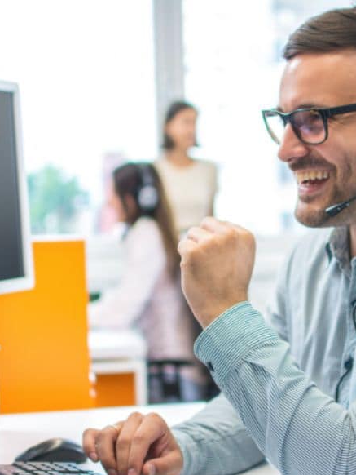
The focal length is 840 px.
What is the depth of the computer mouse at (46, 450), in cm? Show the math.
Edge pixels: (15, 457), (86, 459)
True span ≈ 9.6 cm
Span in pixels = sqrt((86 - 15)^2 + (459 - 457)^2) = 71 px
Depth = focal length * true span / span in pixels = 840 * 9.6 / 71 = 113.6 cm
